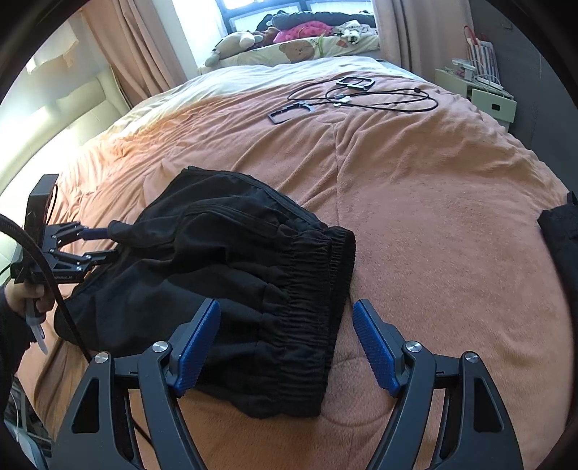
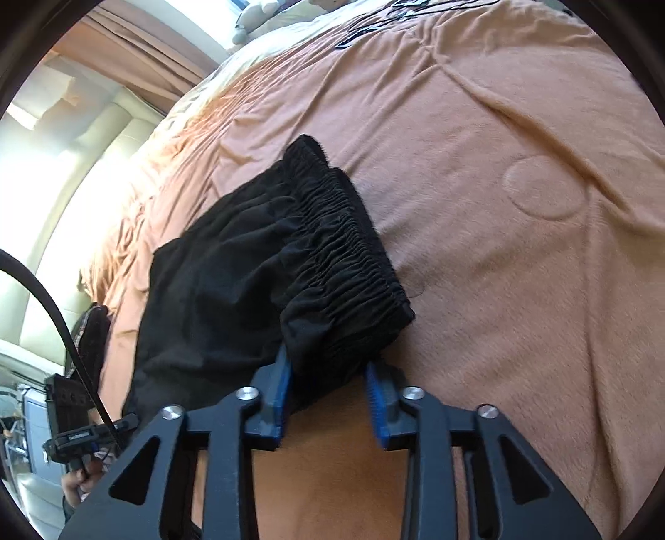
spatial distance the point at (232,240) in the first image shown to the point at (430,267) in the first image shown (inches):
6
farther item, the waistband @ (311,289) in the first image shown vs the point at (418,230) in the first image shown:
point at (418,230) in the first image shown
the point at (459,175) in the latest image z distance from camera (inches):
5
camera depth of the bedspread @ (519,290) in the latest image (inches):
4
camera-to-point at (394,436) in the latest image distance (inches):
3
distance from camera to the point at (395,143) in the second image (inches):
7
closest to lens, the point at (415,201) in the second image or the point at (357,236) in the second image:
point at (357,236) in the second image
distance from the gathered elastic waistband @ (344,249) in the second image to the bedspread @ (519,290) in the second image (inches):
3
